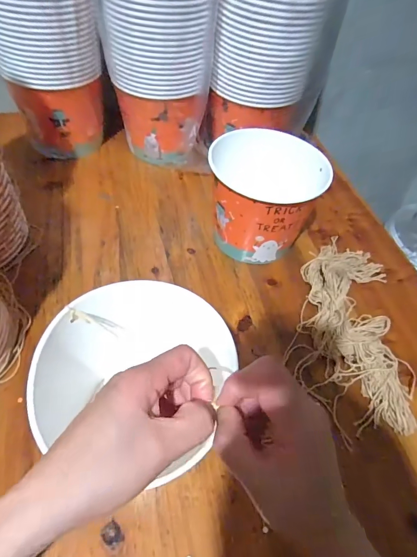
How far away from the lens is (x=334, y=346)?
41.2 cm

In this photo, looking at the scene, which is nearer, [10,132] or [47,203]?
[47,203]

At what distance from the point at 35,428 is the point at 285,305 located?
0.339 meters

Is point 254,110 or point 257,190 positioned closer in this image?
point 257,190

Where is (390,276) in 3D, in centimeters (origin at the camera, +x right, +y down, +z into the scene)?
(28.1, -0.3, 53.0)

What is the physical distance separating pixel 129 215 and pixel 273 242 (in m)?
0.246

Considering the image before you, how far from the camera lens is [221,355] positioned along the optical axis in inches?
11.35

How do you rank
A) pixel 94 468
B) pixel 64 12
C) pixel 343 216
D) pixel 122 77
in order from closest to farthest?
pixel 94 468 < pixel 64 12 < pixel 122 77 < pixel 343 216

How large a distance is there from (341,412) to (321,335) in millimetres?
91

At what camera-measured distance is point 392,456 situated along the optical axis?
0.365 m

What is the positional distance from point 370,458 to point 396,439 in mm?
37

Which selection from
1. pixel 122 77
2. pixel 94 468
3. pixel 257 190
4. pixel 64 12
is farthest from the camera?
pixel 122 77

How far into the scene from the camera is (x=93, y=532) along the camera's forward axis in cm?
31.3

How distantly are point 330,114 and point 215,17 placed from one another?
61.4 cm

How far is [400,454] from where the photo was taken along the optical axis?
36.6 cm

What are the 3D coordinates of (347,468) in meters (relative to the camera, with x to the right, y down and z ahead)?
(0.145, 0.198, 0.358)

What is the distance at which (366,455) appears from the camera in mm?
366

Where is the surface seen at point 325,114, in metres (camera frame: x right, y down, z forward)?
(0.338, -0.475, 0.995)

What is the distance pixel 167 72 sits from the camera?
0.540 meters

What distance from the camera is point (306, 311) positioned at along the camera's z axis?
1.543ft

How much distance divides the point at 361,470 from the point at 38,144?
0.716 meters

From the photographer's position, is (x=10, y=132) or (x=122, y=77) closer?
(x=122, y=77)

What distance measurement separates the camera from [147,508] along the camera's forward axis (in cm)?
32.7
